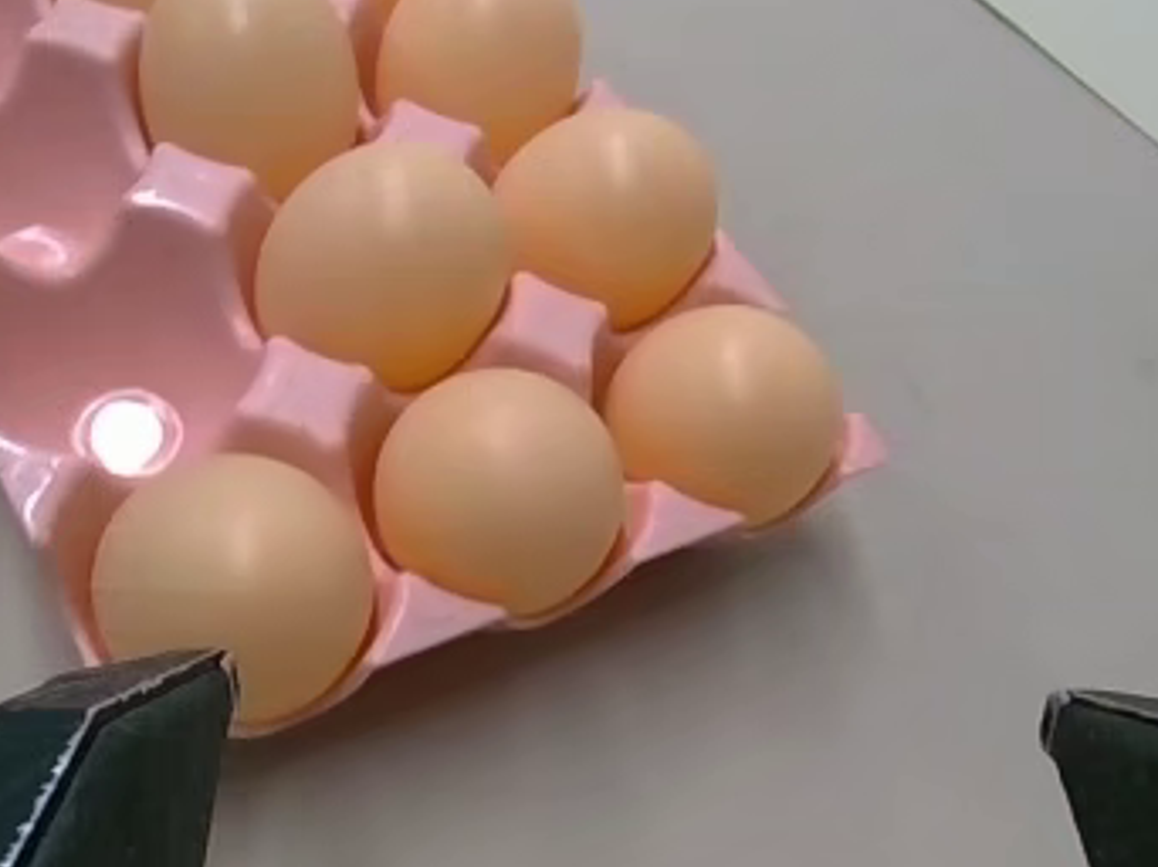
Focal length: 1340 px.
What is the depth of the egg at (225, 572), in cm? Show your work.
Actual size ≈ 3.9 cm
Edges: (116, 518), (364, 642)
Apparent size = sqrt((364 - 116)^2 + (642 - 518)^2) = 277 px
Depth = focal length * actual size / apparent size = 1340 * 3.9 / 277 = 18.9 cm
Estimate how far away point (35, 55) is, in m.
0.24
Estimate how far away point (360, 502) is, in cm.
20.5
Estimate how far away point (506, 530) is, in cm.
19.5
